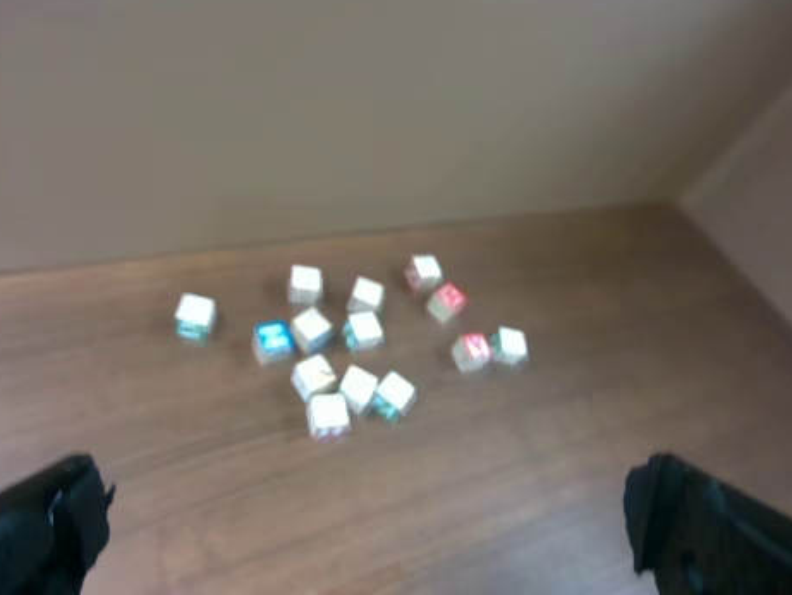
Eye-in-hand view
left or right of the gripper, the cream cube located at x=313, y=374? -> Confirmed: left.
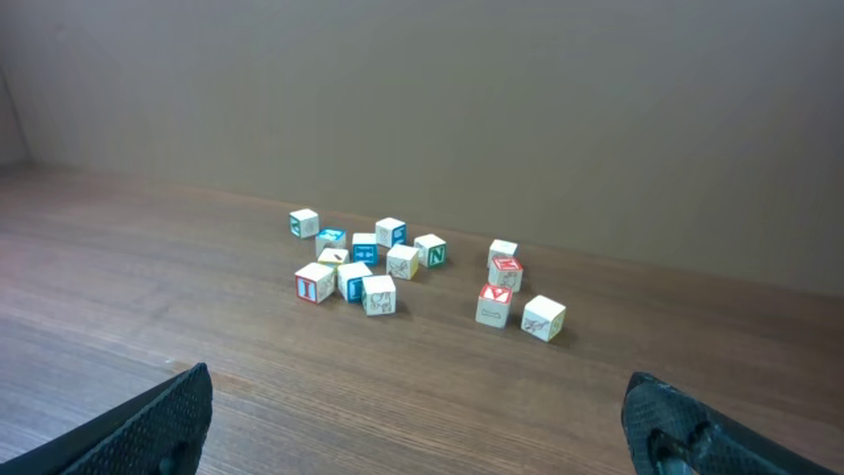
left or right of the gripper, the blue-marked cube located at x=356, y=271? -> Confirmed: left.
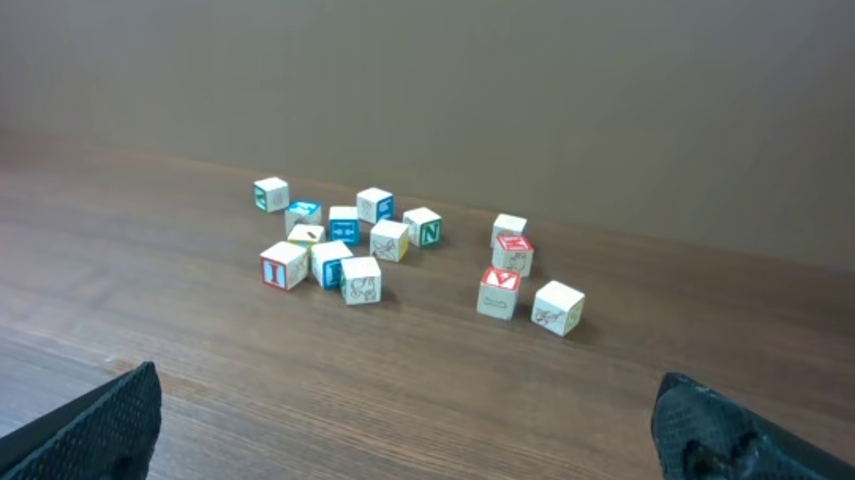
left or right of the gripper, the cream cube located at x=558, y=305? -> Confirmed: right.
